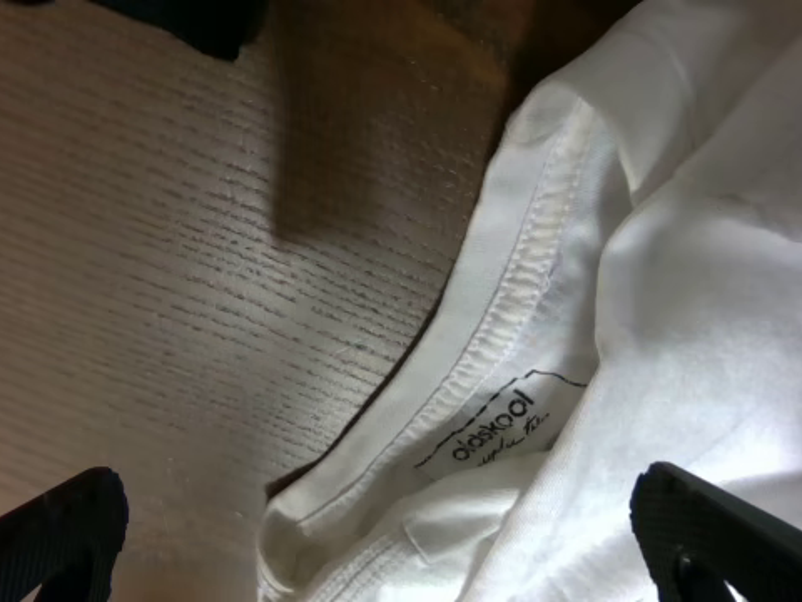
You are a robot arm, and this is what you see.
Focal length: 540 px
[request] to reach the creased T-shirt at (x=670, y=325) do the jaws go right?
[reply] Yes.
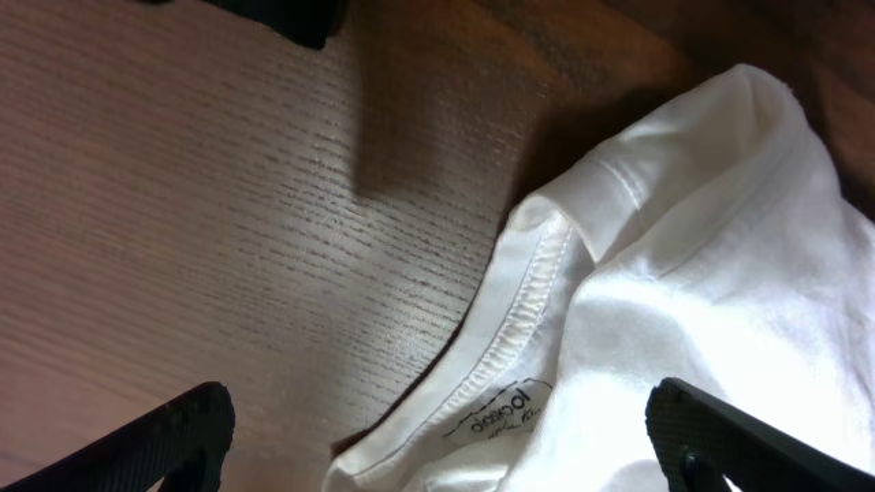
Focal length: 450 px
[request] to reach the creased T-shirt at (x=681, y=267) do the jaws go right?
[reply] Yes.
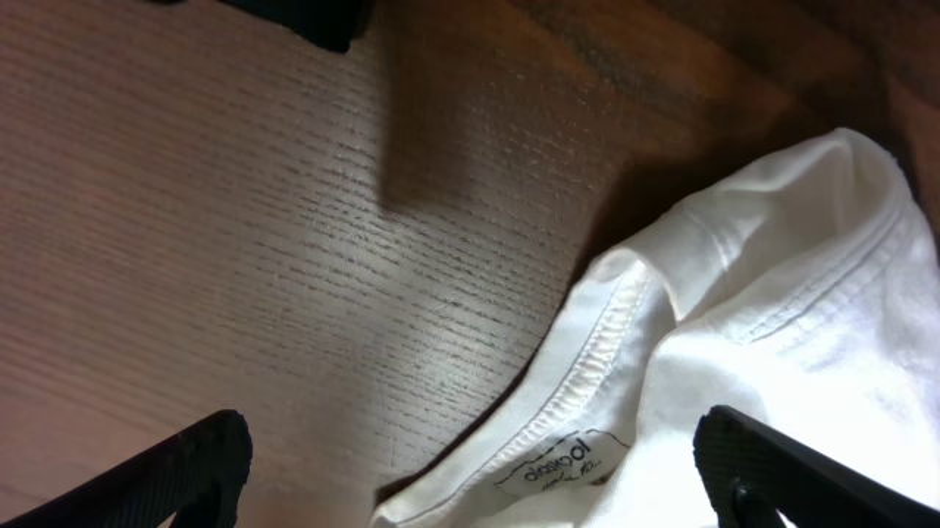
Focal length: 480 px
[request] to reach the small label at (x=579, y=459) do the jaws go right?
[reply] Yes.
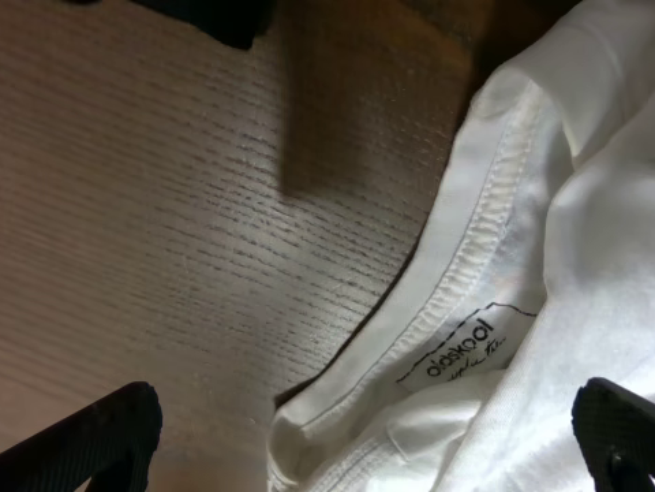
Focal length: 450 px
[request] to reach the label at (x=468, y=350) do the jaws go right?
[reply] Yes.
